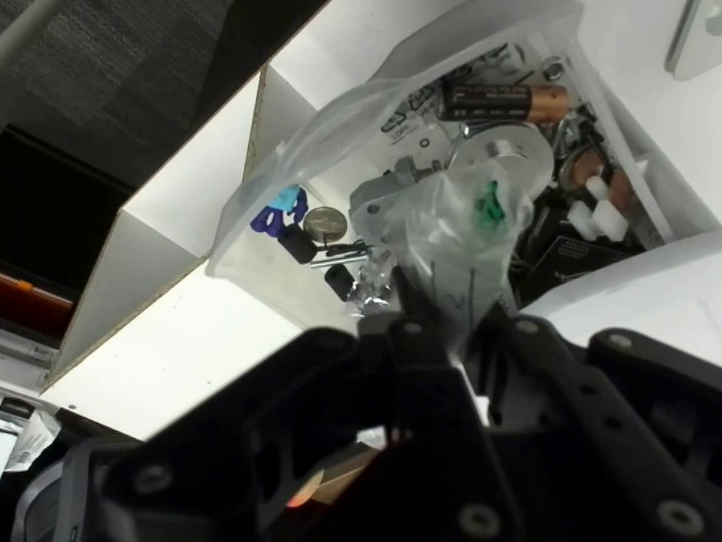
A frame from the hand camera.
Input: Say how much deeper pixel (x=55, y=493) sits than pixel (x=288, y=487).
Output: 1.141 metres
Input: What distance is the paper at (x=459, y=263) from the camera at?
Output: 0.147 metres
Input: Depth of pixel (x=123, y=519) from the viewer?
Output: 0.073 metres
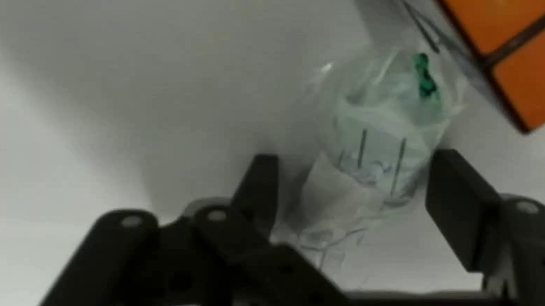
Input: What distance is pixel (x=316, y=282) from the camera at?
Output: 0.090 metres
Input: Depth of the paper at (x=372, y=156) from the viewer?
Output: 0.160 metres
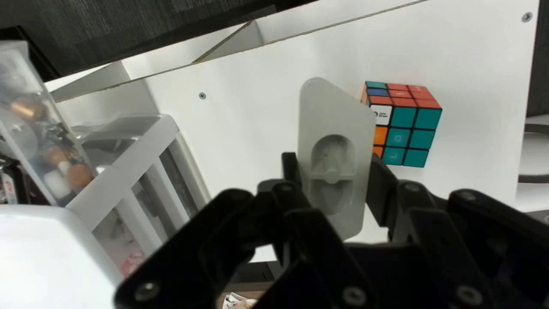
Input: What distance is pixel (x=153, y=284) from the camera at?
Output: 0.078 metres
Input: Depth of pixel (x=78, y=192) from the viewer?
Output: 0.243 metres
